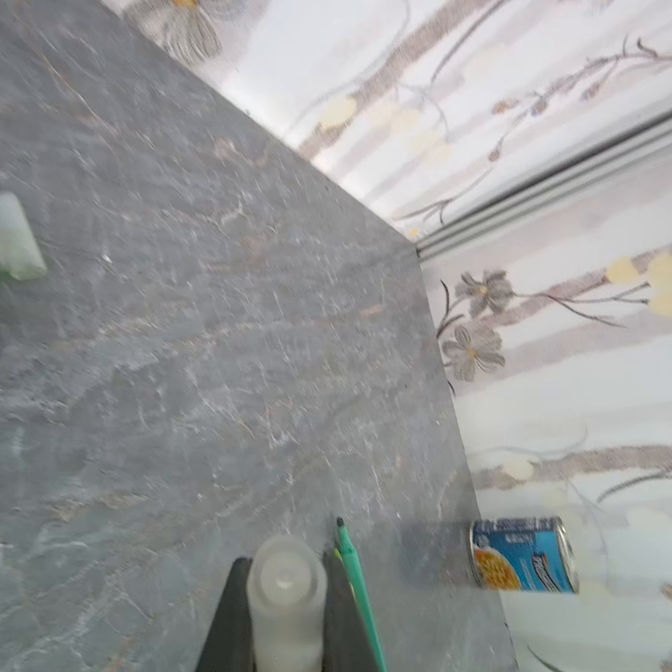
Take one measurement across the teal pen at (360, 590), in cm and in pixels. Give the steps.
Physical size ≈ 12.2 cm
Edge pixels: (336, 519), (383, 656)
Size in the image = √((383 - 336)² + (656 - 519)²) = 145 px
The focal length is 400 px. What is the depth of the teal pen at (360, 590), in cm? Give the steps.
Depth = focal length · physical size / size in the image = 400 · 12.2 / 145 = 33.7 cm
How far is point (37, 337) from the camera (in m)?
0.197
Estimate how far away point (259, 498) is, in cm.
28.2
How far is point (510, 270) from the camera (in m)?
0.714
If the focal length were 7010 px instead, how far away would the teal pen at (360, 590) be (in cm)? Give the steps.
Depth = focal length · physical size / size in the image = 7010 · 12.2 / 145 = 589.8 cm
